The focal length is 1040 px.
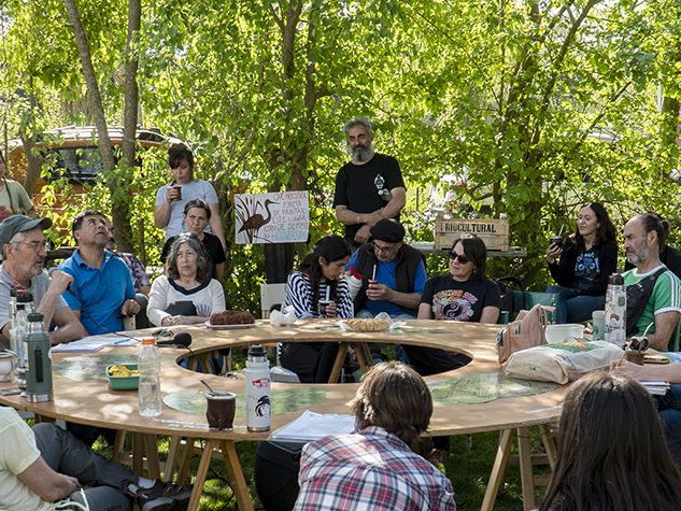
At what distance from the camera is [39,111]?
10620mm

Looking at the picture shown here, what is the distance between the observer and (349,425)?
12.3ft

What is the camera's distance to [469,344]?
206 inches

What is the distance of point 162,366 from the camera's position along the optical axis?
482 cm

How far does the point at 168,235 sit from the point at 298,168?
1.51m

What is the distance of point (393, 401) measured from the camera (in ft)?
9.44

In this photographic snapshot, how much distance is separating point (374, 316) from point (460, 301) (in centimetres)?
55

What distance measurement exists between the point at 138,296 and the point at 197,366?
983 mm

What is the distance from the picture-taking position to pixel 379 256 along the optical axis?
22.8ft

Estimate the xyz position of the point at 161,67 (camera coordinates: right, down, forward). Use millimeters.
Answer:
(-1384, -1442, 8245)

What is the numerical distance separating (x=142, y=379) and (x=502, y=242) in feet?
15.8

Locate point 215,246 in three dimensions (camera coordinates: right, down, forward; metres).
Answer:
(-0.92, -0.05, 7.69)

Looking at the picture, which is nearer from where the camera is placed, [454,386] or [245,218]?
[454,386]

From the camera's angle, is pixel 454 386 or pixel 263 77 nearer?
pixel 454 386

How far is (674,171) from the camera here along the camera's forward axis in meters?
9.05

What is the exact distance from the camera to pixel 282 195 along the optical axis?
317 inches

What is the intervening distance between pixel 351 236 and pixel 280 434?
446cm

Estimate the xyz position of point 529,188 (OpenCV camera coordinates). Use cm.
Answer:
(155, -53, 861)

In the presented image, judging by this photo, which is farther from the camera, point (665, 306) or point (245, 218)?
point (245, 218)

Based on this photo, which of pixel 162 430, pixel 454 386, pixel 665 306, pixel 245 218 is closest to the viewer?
pixel 162 430

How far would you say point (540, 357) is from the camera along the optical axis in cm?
447

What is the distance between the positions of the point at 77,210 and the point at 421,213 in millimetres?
3145

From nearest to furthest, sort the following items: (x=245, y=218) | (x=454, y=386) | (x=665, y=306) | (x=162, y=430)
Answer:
(x=162, y=430)
(x=454, y=386)
(x=665, y=306)
(x=245, y=218)
